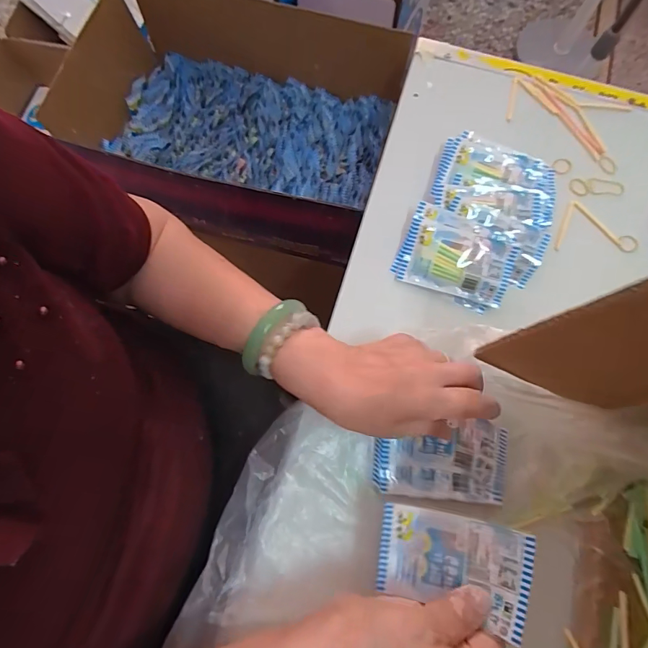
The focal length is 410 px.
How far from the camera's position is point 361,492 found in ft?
1.197

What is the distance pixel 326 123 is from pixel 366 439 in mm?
519

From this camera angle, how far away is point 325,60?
2.055 feet

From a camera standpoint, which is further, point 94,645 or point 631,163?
point 631,163

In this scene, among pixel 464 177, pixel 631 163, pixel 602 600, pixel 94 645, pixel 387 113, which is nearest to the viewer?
pixel 94 645

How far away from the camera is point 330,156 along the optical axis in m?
0.642

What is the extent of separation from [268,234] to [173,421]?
0.356 metres

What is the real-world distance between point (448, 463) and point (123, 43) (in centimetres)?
71.5

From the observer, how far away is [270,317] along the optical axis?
351mm

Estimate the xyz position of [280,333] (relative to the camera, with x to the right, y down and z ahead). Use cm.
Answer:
(-3.5, 0.7, 33.5)

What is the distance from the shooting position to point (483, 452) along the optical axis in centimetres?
34.4

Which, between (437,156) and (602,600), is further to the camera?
(437,156)

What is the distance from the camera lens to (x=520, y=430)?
0.343 metres

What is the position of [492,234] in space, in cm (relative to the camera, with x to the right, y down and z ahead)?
(17.1, -9.0, 41.4)

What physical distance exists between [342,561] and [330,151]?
0.555 meters

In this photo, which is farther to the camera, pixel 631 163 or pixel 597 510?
pixel 631 163

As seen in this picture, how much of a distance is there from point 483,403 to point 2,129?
0.357 m

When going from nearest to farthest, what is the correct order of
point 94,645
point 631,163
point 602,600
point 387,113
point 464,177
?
point 94,645 → point 602,600 → point 464,177 → point 631,163 → point 387,113

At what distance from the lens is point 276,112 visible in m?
0.669

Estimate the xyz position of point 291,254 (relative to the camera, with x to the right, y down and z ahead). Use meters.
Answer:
(-0.053, -0.117, 0.684)

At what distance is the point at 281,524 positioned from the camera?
35.9 centimetres

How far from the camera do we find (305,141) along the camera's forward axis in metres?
0.660

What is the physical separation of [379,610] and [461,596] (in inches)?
2.34
